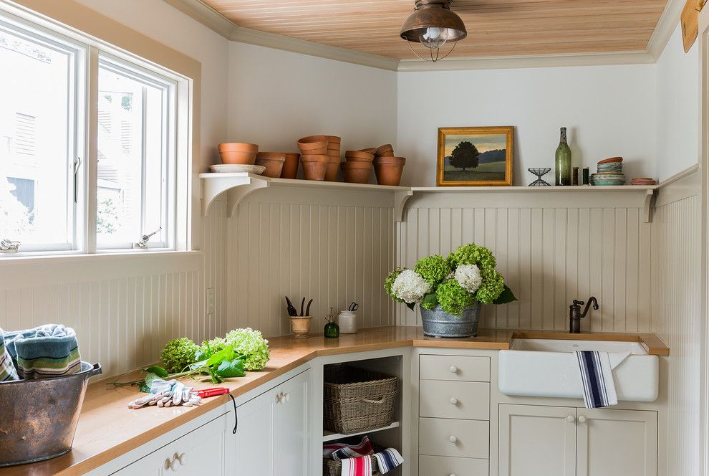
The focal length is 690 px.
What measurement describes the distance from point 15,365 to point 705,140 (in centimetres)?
213

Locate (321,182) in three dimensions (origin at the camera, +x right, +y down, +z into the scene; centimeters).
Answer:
(-16, -27, 337)

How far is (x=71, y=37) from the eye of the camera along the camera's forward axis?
7.28 feet

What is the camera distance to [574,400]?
124 inches

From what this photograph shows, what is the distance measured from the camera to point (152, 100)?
110 inches

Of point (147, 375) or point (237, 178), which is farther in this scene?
point (237, 178)

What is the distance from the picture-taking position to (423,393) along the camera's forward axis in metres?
3.31

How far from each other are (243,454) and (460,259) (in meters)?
1.49

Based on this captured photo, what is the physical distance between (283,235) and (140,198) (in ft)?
3.00

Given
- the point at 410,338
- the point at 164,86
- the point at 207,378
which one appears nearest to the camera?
the point at 207,378

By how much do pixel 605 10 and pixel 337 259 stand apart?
1.76 m

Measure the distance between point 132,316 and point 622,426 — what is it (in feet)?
7.23

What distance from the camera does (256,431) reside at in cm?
245

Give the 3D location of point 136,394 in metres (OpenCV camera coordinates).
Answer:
(-0.69, 0.50, 2.18)

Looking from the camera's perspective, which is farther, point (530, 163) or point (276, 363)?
point (530, 163)

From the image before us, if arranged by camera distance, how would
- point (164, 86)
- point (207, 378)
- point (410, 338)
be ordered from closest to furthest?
point (207, 378)
point (164, 86)
point (410, 338)

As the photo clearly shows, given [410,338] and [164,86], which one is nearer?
[164,86]

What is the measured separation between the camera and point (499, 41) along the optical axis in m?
3.45

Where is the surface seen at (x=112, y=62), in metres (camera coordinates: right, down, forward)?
(-0.87, -0.63, 2.46)

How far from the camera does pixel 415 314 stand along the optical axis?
12.7 ft

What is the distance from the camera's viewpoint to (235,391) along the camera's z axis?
2.24 m

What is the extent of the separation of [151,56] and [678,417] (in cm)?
253

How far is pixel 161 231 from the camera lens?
284cm
